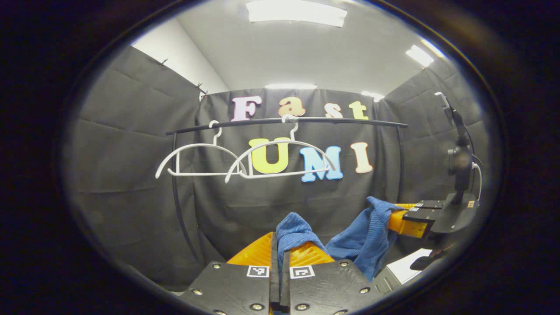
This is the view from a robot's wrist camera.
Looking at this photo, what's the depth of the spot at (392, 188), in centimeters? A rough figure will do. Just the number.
88
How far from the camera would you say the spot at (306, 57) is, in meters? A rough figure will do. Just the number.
1.73
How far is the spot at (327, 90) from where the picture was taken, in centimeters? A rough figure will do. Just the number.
120
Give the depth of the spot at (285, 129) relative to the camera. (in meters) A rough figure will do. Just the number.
1.07
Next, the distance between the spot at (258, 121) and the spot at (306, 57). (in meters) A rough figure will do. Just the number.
2.30
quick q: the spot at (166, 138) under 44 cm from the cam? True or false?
False
